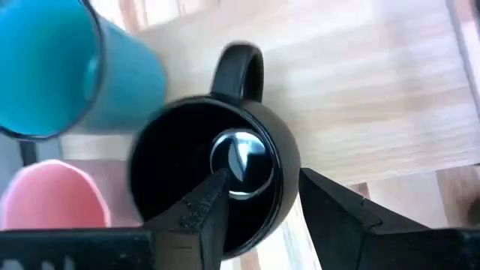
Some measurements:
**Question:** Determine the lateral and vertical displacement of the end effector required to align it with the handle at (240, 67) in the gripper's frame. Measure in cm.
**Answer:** 1.2 cm left / 4.4 cm up

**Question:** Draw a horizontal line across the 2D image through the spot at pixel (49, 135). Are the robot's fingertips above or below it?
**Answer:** below

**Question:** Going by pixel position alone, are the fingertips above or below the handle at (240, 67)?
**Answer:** below

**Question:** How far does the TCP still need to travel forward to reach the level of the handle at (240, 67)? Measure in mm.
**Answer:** 55 mm

